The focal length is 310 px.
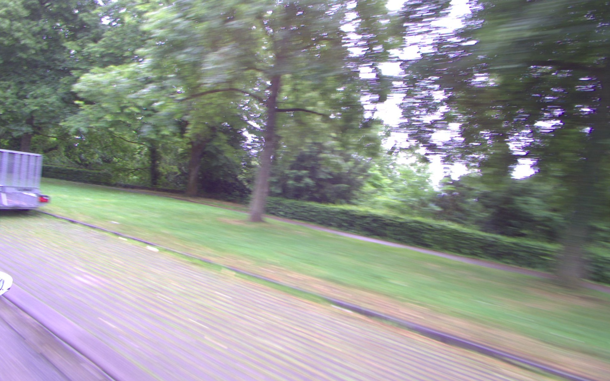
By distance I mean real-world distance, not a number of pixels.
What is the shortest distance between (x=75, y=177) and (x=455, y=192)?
2828cm

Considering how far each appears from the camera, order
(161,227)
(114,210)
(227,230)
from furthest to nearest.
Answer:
(114,210) > (227,230) > (161,227)

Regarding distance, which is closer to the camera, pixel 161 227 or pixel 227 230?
pixel 161 227

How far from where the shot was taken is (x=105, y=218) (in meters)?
8.67

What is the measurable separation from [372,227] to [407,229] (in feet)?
5.61

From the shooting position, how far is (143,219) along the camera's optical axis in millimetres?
8743

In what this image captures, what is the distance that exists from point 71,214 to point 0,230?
8.50 feet

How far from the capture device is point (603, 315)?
488 cm

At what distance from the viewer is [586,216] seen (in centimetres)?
614

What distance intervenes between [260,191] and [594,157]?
8.45 m

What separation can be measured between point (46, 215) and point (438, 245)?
1448cm

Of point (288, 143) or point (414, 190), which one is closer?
point (288, 143)

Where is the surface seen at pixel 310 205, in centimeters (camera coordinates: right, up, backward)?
(21, -37, -1785)

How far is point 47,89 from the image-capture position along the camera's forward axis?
16695 mm

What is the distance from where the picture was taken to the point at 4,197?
303 inches

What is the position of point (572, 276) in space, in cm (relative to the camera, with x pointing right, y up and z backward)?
(524, -147, -617)

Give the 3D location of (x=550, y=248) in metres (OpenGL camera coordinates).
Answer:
(9.44, -1.85, -12.11)

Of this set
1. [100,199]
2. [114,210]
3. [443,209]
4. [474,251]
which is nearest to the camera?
[114,210]

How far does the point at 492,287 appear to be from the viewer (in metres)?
5.84

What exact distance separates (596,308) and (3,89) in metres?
23.1

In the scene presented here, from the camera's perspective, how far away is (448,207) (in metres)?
18.0

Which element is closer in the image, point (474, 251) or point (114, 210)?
point (114, 210)

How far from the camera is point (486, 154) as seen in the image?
11009 mm
